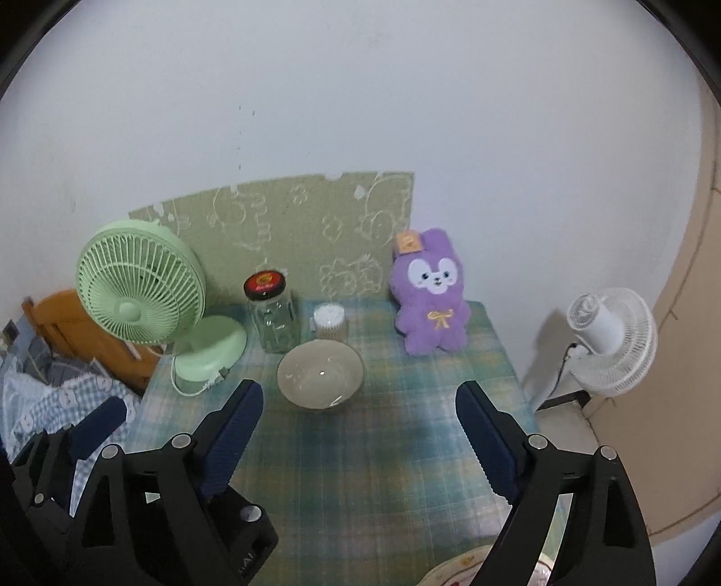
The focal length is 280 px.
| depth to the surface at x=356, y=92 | 337 millimeters. |
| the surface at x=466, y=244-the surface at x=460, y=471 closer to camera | The surface at x=460, y=471. |
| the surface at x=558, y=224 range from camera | 481 millimeters. |
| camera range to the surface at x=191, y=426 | 371 millimeters. |
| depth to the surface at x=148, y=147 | 343 millimeters. |
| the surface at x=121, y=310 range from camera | 270 millimeters. |
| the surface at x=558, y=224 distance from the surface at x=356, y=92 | 495 millimeters. |
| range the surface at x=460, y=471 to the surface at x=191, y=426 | 421 millimeters. |
